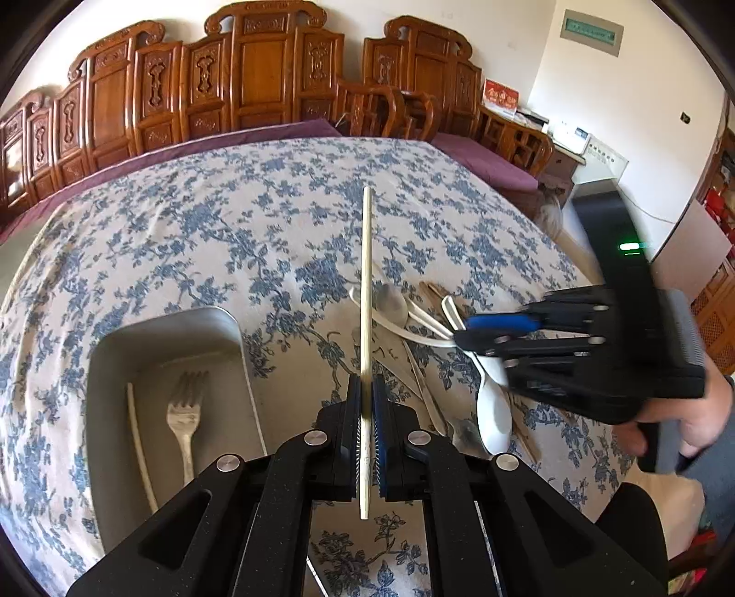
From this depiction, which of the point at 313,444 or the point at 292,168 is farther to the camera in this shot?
the point at 292,168

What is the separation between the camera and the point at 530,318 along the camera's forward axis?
180 mm

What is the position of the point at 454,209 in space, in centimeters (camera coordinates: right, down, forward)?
(13.9, -16.3, 41.3)

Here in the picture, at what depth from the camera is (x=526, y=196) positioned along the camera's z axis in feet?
3.28

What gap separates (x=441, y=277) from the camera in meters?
0.30

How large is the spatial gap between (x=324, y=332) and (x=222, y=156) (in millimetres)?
472

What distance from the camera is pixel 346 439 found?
0.08 m

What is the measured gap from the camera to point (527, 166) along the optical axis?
1.07 m

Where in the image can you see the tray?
(115, 349)

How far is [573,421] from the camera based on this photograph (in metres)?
0.21

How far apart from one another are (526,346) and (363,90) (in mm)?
984

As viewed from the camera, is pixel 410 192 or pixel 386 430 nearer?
pixel 386 430

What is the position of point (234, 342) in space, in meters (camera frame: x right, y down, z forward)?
(-0.097, 0.022, 0.190)

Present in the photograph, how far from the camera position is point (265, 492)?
0.181ft

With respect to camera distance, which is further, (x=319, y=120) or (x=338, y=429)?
(x=319, y=120)

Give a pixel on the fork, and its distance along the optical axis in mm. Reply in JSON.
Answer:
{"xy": [184, 414], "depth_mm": 149}

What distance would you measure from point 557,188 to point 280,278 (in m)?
1.76

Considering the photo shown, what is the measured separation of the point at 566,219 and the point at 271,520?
6.573 ft

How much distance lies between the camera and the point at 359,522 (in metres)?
0.14
